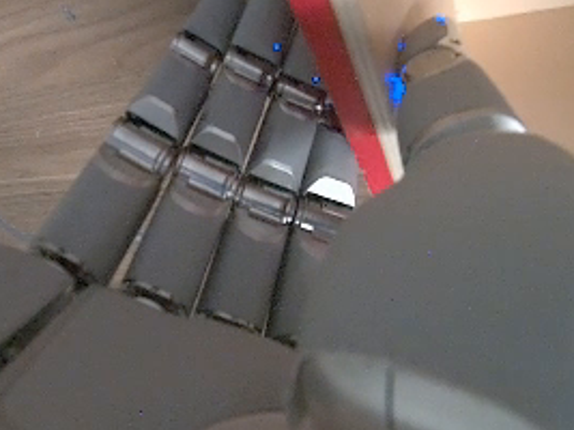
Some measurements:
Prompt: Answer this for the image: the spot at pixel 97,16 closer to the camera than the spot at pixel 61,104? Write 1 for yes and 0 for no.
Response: 1

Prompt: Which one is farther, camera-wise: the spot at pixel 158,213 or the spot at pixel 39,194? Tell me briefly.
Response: Farther: the spot at pixel 39,194

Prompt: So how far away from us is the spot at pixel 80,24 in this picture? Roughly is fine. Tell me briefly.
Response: 0.24 meters, roughly.

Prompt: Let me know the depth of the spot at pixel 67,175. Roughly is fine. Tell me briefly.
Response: Around 0.37 meters.

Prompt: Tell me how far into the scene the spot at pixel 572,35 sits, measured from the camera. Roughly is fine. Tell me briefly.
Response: I'd estimate 0.16 meters.

